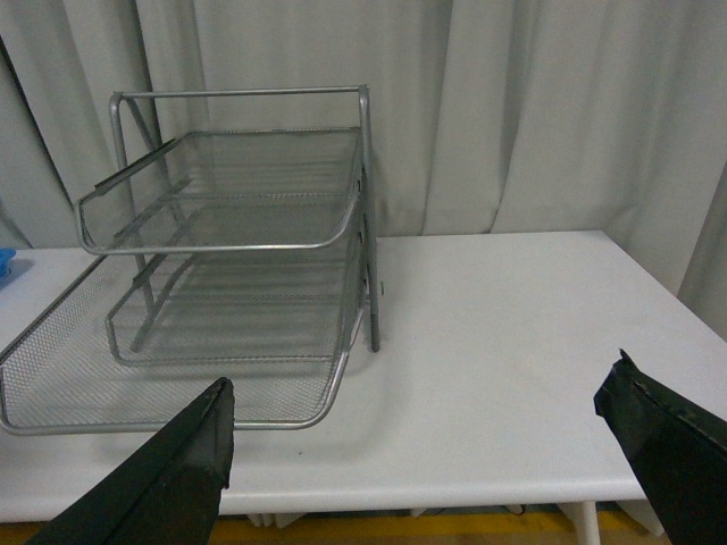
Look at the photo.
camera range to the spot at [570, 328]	53.9 centimetres
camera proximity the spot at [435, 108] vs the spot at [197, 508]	The spot at [197, 508]
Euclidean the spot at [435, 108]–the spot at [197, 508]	64.6 centimetres
